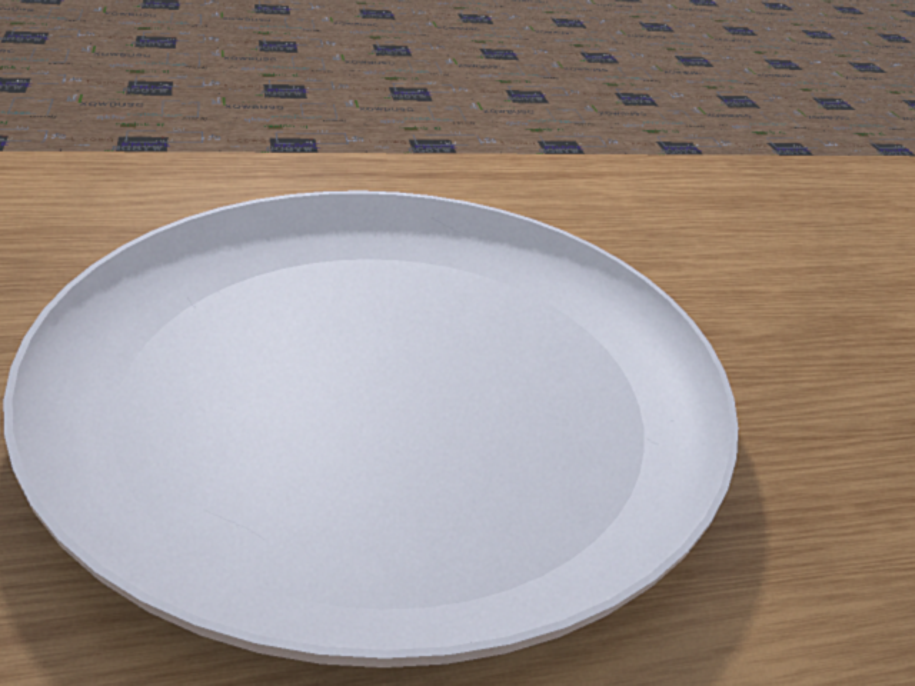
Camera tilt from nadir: 54 deg
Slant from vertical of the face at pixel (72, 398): 68 deg
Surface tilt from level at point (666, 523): 27 deg
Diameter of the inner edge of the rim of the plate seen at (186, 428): 9.8 in
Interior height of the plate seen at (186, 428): 0.8 in
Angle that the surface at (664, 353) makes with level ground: 28 deg
